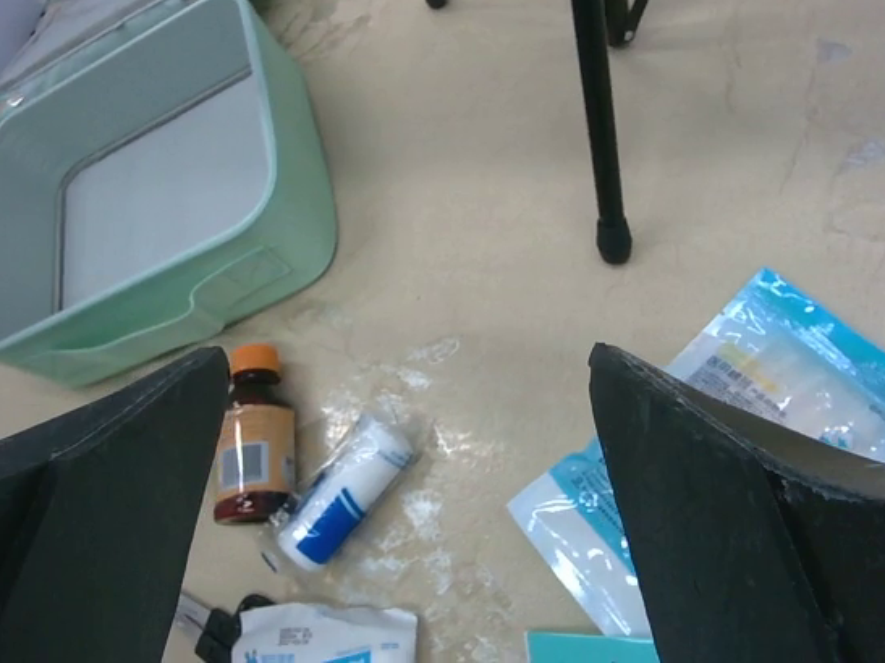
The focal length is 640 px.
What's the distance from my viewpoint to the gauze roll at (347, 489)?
~0.326 m
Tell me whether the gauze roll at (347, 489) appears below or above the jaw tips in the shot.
below
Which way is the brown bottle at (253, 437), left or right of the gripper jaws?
left
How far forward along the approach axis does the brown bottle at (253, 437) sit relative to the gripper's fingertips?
~0.075 m
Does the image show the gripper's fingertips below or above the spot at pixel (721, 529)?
above
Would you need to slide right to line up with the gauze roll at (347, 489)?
no
